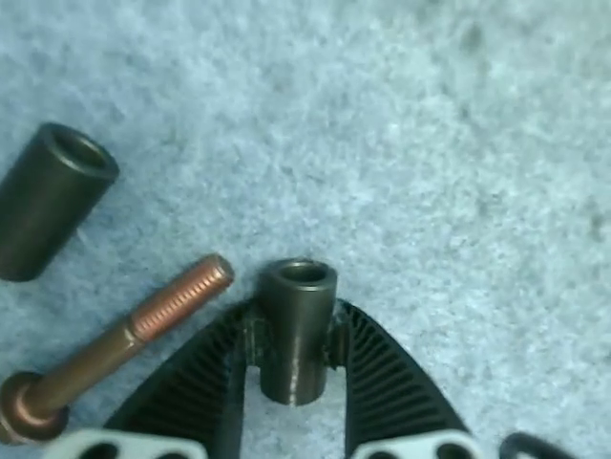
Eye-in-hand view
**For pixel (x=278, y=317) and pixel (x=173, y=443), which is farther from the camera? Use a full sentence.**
In this photo, of pixel (x=278, y=317) and pixel (x=173, y=443), the more distant one is pixel (x=278, y=317).

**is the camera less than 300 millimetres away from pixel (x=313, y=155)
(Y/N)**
Y.

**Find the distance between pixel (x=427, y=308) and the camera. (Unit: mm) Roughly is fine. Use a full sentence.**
Pixel (x=427, y=308) appears at a camera distance of 121 millimetres.

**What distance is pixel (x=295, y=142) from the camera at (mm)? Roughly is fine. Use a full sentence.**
From where the picture was taken, pixel (x=295, y=142) is about 104 millimetres away.

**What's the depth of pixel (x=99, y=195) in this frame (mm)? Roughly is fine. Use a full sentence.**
The depth of pixel (x=99, y=195) is 99 millimetres.

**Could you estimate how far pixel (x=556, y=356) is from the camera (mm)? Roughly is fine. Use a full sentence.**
The camera depth at pixel (x=556, y=356) is 128 millimetres.

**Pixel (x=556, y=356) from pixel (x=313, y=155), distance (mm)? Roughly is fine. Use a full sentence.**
Measured point to point, pixel (x=556, y=356) and pixel (x=313, y=155) are 94 millimetres apart.

